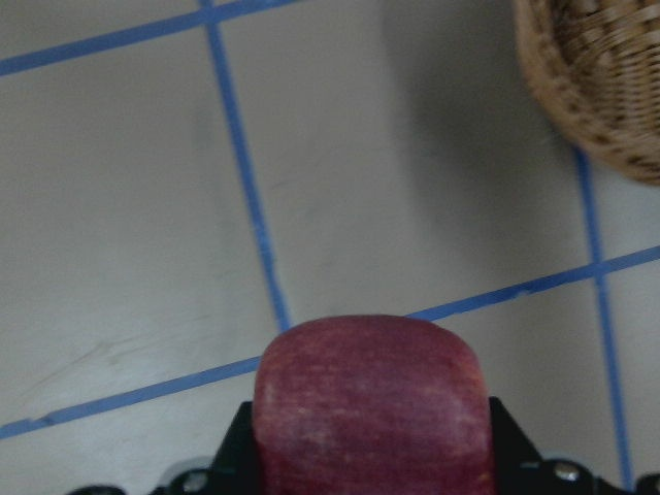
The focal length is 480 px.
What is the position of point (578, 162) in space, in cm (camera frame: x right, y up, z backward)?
(17.6, 6.0, -34.7)

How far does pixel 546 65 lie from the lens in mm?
268

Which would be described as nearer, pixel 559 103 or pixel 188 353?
pixel 559 103

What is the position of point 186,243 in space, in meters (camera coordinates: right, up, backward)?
(-0.104, 0.000, -0.330)

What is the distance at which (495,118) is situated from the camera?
1.108 feet

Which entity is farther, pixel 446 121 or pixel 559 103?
pixel 446 121

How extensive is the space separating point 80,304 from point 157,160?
0.373 feet

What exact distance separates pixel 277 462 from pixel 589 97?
1.084 ft

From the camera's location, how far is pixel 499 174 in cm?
34.3

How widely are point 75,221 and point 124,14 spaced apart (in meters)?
0.140

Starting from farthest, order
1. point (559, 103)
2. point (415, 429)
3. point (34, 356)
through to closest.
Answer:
1. point (34, 356)
2. point (559, 103)
3. point (415, 429)

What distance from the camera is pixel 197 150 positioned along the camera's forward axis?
0.324 meters

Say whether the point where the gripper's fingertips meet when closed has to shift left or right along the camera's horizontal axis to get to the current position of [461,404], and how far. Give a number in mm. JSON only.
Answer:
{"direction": "right", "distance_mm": 22}

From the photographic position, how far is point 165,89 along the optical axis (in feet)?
1.041

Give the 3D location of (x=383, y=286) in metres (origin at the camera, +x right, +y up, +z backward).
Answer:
(0.034, -0.030, -0.346)

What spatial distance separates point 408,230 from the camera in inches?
13.48

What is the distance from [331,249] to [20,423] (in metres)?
0.253

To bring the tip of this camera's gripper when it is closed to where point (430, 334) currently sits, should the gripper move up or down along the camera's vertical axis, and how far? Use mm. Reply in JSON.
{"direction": "up", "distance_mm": 34}

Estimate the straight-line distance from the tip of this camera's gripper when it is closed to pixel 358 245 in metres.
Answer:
0.191

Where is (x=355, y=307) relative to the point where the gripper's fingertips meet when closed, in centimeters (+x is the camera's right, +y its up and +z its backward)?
(0.3, 1.4, -18.6)

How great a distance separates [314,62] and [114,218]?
0.172m

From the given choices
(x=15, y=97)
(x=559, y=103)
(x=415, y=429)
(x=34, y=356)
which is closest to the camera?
(x=415, y=429)

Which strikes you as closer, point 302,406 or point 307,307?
point 302,406

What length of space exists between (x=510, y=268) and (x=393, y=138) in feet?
0.424

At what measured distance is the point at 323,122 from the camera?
329mm

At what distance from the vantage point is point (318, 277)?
13.43 inches

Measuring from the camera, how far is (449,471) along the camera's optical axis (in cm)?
12.0
